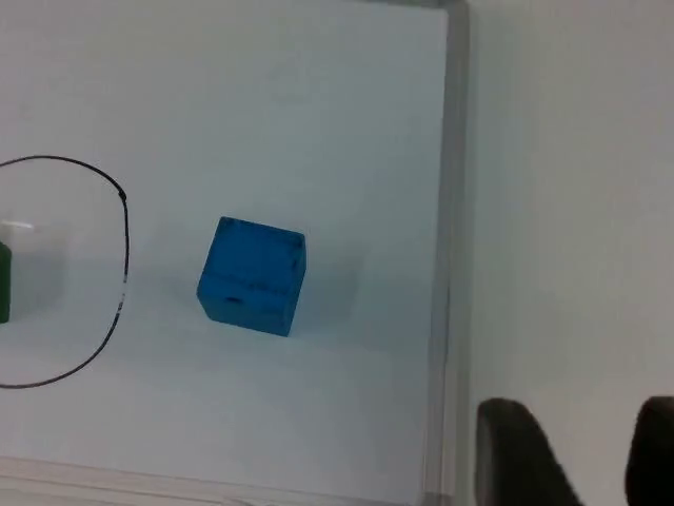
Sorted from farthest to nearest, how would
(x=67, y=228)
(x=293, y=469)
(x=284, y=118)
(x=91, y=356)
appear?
(x=284, y=118) → (x=67, y=228) → (x=91, y=356) → (x=293, y=469)

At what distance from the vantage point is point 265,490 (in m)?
0.361

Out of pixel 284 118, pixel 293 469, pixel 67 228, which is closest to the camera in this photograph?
pixel 293 469

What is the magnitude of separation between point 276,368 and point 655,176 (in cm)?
29.0

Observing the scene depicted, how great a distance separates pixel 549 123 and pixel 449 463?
0.251 metres

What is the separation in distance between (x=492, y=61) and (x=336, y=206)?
17.2 cm

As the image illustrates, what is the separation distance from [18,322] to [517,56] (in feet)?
1.291

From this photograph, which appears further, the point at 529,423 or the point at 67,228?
the point at 67,228

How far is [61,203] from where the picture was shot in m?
0.429

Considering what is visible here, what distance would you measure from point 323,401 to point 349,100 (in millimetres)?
218

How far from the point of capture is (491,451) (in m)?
0.102

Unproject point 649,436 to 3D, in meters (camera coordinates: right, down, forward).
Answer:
(0.056, 0.030, 0.115)

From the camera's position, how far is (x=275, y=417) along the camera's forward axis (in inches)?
14.78

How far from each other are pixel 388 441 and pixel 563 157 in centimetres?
23.4

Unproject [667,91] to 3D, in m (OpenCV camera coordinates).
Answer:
(0.243, -0.132, 0.475)

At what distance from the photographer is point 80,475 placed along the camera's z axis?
36.4 cm

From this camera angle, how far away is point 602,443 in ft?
1.232

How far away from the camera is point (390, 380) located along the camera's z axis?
38.4cm

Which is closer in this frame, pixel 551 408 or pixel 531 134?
pixel 551 408

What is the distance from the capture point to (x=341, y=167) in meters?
0.442

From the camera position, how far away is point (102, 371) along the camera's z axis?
38.6 cm

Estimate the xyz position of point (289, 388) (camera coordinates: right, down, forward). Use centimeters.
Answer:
(-2.8, 7.0, 38.2)

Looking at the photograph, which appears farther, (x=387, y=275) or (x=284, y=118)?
(x=284, y=118)
